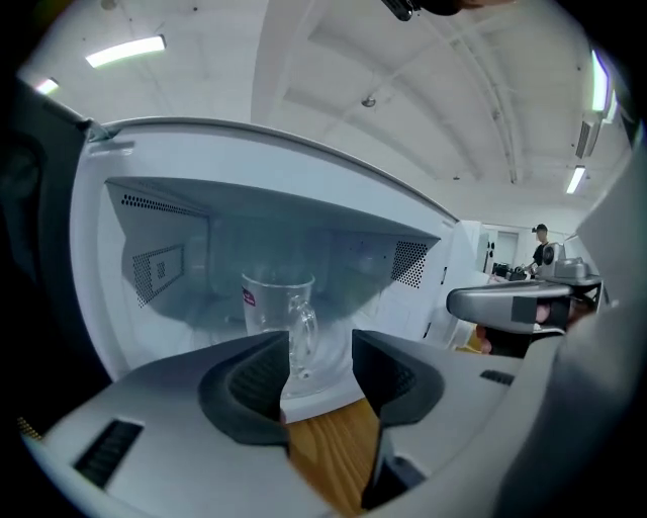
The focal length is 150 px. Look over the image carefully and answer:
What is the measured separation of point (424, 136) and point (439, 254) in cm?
508.1

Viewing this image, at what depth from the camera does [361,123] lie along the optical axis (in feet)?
10.398

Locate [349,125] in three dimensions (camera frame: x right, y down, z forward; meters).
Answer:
(0.673, -3.530, 3.301)

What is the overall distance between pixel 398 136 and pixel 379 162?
1.607 meters

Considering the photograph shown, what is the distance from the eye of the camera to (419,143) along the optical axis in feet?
11.218

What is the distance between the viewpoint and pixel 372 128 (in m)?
3.298

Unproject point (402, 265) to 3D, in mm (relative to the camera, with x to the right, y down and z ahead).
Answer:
(126, 12, 227)

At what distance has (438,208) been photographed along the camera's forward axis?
15.7cm

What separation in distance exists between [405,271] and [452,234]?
8.9 cm

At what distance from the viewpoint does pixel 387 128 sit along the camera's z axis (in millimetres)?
3181

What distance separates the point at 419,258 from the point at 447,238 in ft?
0.163

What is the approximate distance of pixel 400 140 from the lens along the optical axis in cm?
351.3

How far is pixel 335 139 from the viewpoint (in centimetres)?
394.1

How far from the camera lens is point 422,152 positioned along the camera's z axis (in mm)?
3796

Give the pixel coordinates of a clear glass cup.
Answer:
(279, 325)
